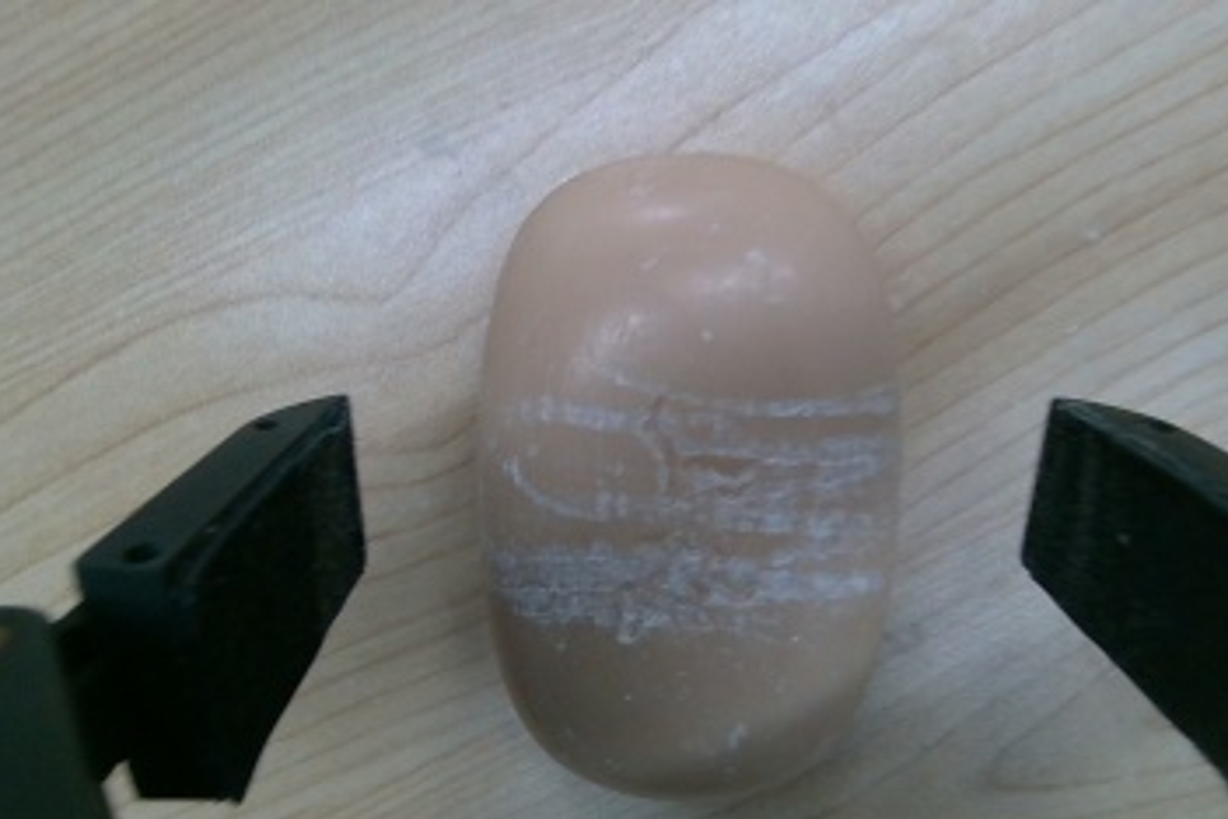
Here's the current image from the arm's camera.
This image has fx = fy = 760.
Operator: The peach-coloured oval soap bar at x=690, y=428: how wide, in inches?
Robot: 2.1in
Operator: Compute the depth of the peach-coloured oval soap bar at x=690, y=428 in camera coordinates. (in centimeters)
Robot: 9.3cm
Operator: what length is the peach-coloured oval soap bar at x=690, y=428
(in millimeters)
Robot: 86mm
